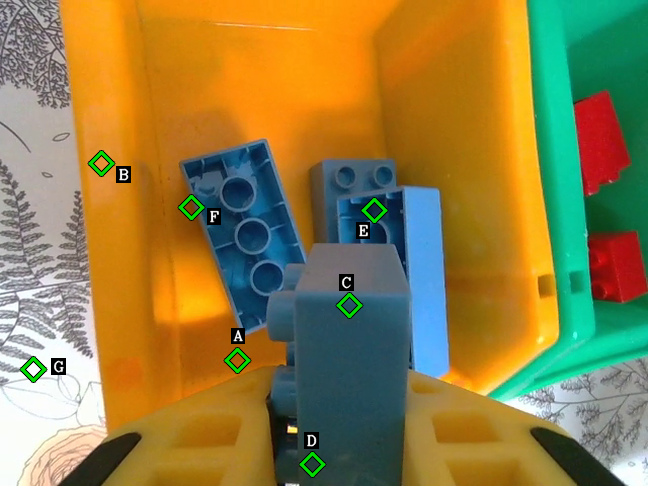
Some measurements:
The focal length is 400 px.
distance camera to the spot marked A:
6.4 in
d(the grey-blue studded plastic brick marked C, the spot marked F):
4.4 in
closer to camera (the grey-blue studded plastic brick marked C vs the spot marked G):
the grey-blue studded plastic brick marked C
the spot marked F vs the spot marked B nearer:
the spot marked B
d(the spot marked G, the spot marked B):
4.2 in
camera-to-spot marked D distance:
2.8 in
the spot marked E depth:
5.4 in
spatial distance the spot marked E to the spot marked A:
3.3 in
